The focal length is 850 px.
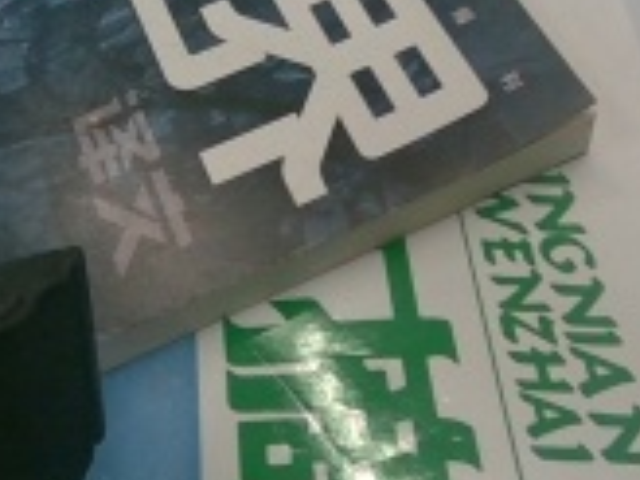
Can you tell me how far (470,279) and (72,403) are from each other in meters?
0.06

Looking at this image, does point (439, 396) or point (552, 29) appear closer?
point (439, 396)

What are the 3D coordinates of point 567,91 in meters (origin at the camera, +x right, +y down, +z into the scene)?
(0.036, -0.021, 0.118)

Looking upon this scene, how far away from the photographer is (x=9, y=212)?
0.11 metres

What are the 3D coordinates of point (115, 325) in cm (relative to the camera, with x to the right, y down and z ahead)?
(-2.6, 1.1, 11.4)

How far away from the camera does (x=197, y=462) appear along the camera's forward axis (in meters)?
0.11

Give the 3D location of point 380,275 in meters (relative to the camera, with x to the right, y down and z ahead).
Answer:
(0.009, 0.005, 0.119)

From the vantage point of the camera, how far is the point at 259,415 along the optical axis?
112mm

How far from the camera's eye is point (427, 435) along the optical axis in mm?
108

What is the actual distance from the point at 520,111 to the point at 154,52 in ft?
0.18

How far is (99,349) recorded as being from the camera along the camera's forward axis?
0.12 m

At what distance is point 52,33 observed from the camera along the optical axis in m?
0.14

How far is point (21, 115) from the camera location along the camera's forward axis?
13.1 cm

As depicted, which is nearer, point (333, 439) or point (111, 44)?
point (333, 439)

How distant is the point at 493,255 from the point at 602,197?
0.061 feet

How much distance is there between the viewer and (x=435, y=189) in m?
0.12

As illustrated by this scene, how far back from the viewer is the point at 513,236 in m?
0.12

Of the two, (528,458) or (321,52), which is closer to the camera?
(528,458)

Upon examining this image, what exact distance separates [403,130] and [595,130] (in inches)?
1.18
